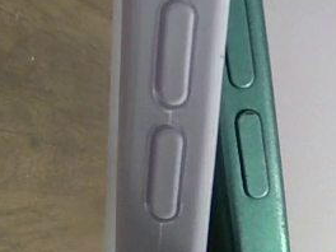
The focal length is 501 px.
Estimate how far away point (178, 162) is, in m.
0.060
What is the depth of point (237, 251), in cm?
7.0
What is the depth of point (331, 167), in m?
0.780
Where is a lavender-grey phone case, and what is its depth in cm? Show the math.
Pixel: (170, 64)
Edge pixels: (119, 115), (218, 115)
Apparent size = 218 - 119 = 99 px
Real size ≈ 1.2 cm
Distance from the camera = focal length * real size / apparent size = 501 * 1.2 / 99 = 6.1 cm
